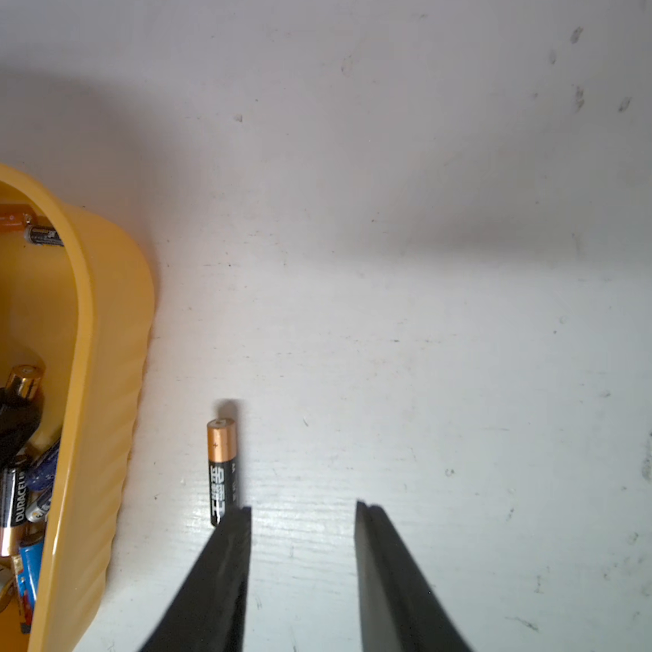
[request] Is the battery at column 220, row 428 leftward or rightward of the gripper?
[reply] left
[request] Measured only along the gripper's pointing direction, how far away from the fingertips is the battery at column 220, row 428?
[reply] about 8 centimetres
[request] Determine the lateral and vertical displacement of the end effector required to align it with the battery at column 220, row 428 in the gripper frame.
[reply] 4 centimetres to the left; 4 centimetres down
